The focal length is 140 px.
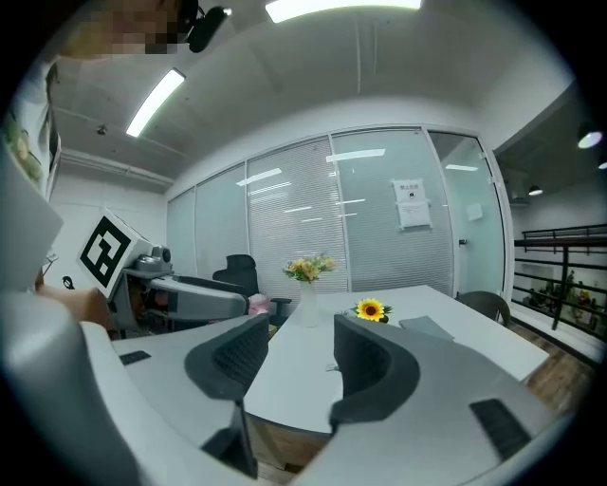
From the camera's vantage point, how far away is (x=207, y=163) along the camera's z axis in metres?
1.933

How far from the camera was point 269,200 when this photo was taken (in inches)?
62.54

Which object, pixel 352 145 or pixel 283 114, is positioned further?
pixel 283 114

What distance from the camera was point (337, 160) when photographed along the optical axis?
1375mm

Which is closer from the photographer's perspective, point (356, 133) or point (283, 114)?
point (356, 133)

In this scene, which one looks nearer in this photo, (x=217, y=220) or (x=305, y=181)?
(x=305, y=181)

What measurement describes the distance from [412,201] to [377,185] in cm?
38.2

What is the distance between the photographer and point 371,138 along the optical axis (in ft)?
4.168

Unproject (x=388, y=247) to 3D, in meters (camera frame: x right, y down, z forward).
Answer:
(0.828, 0.039, 1.232)

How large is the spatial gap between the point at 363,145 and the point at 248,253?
1.790 m

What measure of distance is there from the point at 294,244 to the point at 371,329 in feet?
4.689

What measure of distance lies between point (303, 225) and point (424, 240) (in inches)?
48.16

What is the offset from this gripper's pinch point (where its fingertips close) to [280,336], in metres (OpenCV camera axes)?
(-0.085, 0.364, 0.465)

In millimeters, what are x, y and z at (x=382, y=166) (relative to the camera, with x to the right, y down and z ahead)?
(834, -781, 1243)

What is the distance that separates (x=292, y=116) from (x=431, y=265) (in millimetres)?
2366

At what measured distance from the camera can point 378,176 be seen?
1.256 metres

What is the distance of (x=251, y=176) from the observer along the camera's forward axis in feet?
5.479

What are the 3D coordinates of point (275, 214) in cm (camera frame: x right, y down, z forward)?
(-28.2, -31.4, 156.6)

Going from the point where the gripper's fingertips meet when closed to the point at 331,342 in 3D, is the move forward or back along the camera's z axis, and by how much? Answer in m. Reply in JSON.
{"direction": "forward", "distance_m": 0.397}

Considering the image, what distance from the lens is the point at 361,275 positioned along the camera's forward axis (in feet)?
4.257

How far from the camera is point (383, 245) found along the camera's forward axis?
4.086 ft

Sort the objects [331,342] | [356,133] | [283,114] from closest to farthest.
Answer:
[331,342], [356,133], [283,114]

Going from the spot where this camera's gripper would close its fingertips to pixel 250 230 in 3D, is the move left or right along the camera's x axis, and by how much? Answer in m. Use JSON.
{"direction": "left", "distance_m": 0.591}

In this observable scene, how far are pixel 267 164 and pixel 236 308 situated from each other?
1836 millimetres

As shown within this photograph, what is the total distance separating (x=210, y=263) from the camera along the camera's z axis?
1.854 metres

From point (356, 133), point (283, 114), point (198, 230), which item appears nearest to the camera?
point (356, 133)

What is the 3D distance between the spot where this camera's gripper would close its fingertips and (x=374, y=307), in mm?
476
